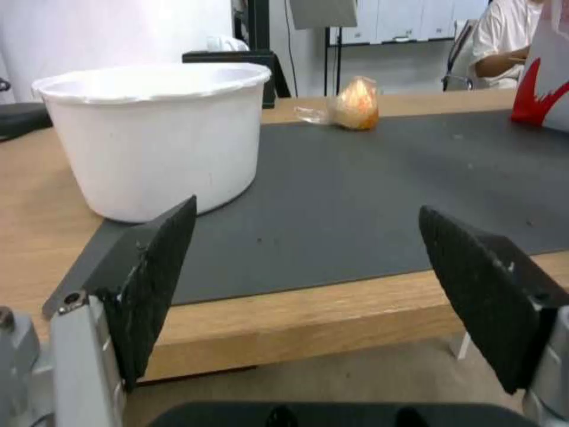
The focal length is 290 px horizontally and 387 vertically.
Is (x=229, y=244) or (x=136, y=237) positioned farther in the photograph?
(x=229, y=244)

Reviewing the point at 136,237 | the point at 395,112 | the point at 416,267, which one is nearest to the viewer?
the point at 136,237

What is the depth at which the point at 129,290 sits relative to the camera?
0.259 feet

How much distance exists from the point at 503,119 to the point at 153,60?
0.793 m

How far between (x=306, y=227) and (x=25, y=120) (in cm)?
59.4

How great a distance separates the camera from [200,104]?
0.228 m

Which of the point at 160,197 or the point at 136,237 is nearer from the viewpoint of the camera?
the point at 136,237

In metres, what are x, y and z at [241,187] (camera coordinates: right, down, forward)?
(-0.043, -0.020, 0.302)

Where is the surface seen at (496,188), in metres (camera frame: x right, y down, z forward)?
(0.237, -0.021, 0.314)

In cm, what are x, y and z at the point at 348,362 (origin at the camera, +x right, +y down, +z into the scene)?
(26.2, 44.5, 113.5)

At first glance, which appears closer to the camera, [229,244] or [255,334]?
[255,334]

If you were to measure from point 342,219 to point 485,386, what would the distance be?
1.158 meters

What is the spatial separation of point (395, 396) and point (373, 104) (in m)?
0.867

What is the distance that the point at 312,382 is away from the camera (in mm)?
1072

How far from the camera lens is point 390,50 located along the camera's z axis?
2.947m

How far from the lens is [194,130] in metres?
0.235

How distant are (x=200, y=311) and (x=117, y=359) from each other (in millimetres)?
111

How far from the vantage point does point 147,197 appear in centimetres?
24.8

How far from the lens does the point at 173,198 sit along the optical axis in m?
0.253

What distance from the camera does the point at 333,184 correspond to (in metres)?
0.329

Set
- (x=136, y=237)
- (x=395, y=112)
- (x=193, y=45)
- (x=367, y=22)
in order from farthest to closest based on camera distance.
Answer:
(x=367, y=22)
(x=193, y=45)
(x=395, y=112)
(x=136, y=237)

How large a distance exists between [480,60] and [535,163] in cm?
188.0

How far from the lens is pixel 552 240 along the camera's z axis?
0.236m
